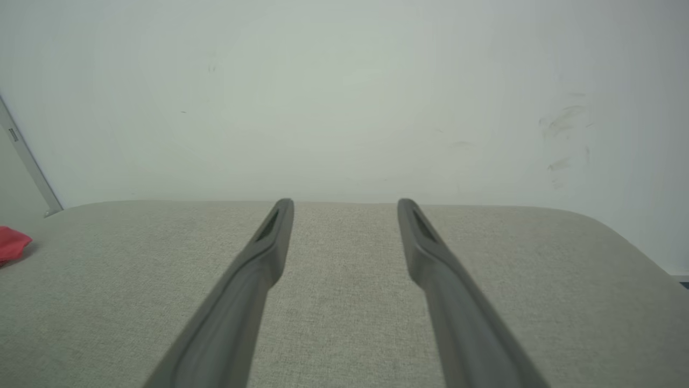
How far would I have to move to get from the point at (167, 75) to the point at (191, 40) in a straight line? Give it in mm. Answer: 106 mm
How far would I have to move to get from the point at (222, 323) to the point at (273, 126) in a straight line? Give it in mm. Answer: 597 mm
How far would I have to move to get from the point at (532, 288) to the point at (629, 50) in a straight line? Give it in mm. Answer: 522 mm
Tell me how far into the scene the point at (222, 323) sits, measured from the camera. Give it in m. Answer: 0.062 m
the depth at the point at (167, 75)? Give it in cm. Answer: 60.1 cm
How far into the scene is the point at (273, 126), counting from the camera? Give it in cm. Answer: 61.5 cm
